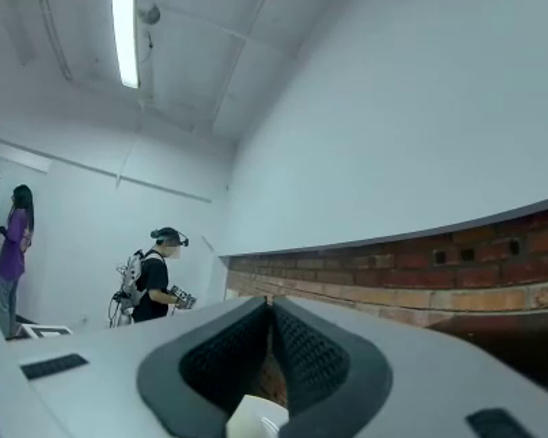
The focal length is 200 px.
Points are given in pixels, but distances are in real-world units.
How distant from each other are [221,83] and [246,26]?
773mm

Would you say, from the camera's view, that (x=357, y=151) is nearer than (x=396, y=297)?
No

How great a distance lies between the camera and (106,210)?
6.677 ft

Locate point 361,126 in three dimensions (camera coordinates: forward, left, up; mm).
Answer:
(652, -314, 322)

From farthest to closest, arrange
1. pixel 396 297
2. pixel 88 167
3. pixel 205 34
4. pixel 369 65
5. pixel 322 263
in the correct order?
pixel 88 167 > pixel 205 34 > pixel 322 263 > pixel 369 65 > pixel 396 297

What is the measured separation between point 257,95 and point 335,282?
6.895 feet

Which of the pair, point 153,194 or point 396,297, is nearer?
point 396,297

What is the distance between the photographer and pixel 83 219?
1.89m

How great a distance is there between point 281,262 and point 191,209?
1.70 meters

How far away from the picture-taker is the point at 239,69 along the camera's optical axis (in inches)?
67.68

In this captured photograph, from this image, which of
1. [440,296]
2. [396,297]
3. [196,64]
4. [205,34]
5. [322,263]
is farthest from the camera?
[196,64]

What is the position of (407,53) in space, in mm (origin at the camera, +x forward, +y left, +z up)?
(470, -441, 522)

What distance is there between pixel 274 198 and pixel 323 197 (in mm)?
486

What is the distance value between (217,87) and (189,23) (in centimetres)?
79.5

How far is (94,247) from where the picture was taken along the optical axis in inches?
75.30

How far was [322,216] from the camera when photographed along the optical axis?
30.60 inches

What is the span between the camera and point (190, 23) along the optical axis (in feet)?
4.12

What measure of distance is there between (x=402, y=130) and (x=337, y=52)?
73.7 centimetres

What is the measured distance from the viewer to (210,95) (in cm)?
214.4

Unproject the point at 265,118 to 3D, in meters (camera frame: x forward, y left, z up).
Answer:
(1.844, 0.084, 0.975)

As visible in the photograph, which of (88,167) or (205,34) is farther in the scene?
(88,167)

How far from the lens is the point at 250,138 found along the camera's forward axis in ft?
7.41

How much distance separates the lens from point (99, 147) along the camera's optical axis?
205.0cm
